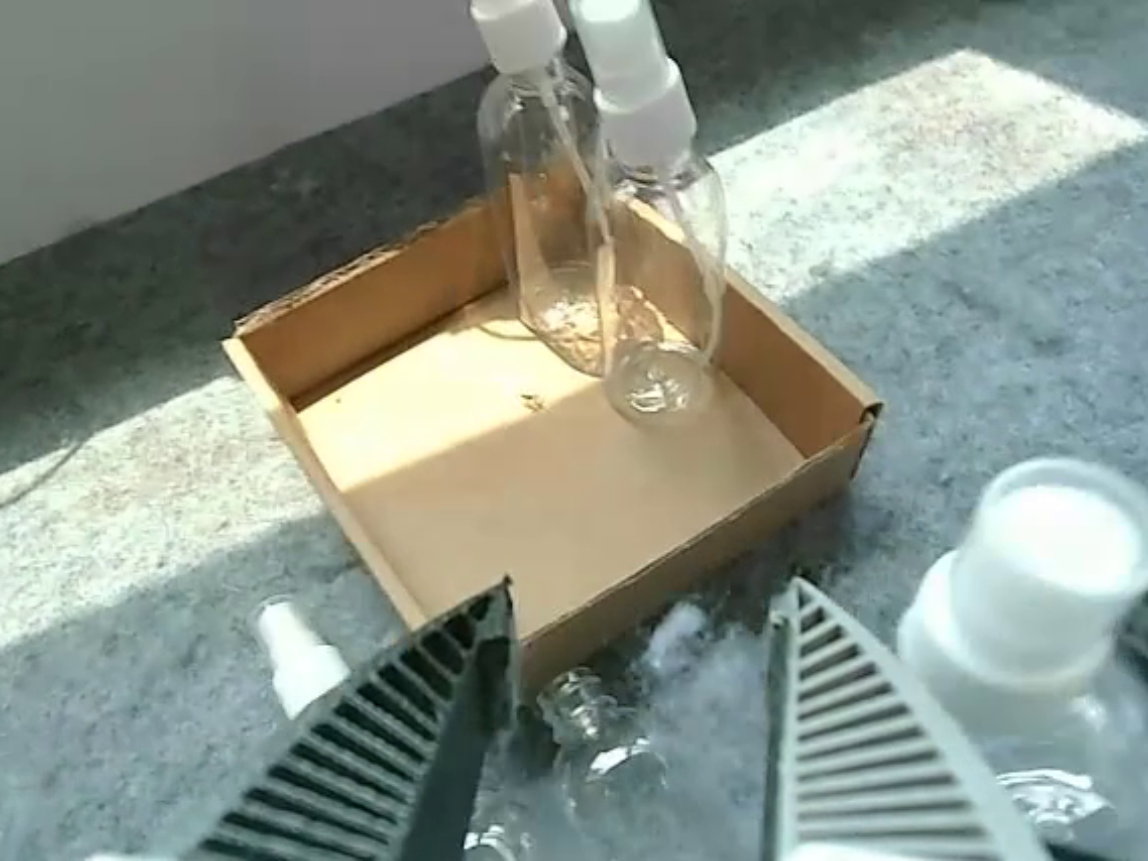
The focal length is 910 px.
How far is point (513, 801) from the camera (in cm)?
26.0
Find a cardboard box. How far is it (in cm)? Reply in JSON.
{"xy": [471, 462], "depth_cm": 32.2}
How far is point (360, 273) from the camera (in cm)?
32.5
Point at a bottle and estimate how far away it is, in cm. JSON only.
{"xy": [660, 287], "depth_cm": 27.8}
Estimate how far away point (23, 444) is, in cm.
34.8
